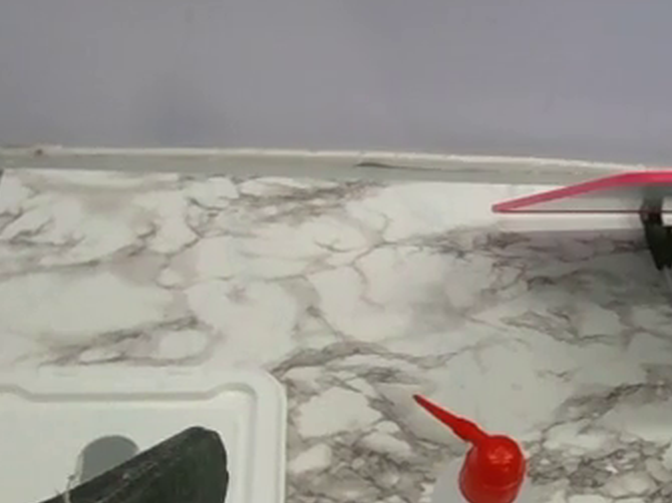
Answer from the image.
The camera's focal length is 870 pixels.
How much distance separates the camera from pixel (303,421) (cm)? 61.9 centimetres
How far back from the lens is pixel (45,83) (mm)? 782 millimetres
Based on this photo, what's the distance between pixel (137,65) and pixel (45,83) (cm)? 7.7 centimetres
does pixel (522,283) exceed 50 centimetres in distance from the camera yep
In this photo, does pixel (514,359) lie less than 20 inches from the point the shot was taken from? nope
